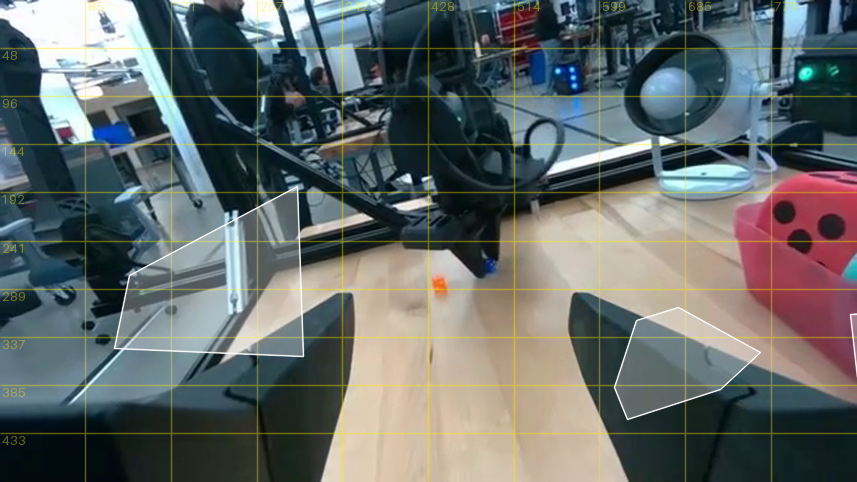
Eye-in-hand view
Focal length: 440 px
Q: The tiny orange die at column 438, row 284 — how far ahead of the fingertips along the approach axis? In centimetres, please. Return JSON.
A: {"answer_cm": 33.8}
